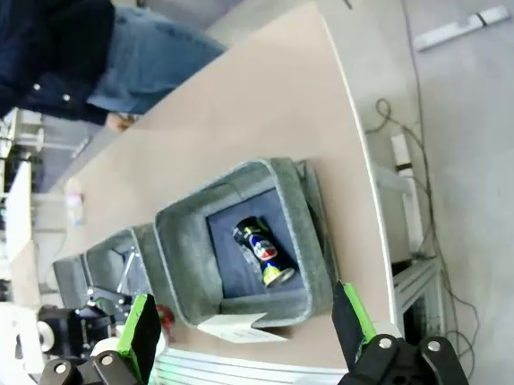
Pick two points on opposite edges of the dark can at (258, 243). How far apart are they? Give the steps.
True size ≈ 11.6 cm
Opposite edges: (243, 220), (284, 281)
Size in the image = sqrt((284 - 243)^2 + (281 - 220)^2) = 73 px
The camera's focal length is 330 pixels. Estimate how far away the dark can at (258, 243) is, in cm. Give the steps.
Distance from the camera = focal length * true size / size in the image = 330 * 11.6 / 73 = 52.4 cm
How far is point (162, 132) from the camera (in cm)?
75.6
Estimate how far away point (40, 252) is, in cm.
226.6
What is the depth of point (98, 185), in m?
1.02
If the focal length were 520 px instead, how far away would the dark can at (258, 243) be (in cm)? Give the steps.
Distance from the camera = focal length * true size / size in the image = 520 * 11.6 / 73 = 82.6 cm
